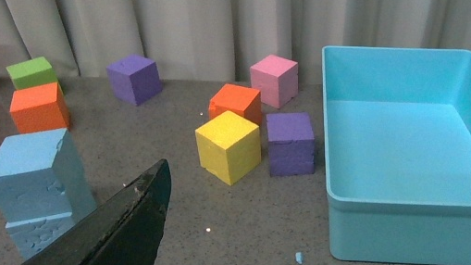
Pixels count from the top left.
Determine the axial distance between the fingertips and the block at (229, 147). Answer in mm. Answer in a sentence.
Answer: The block at (229, 147) lies ahead of the gripper tips, along the gripper axis, by 270 mm.
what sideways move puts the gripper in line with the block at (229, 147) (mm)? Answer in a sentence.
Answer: For the fingers to line up with the block at (229, 147), the hand should shift 74 mm to the left.
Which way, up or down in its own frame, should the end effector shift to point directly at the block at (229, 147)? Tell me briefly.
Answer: The gripper should go down.
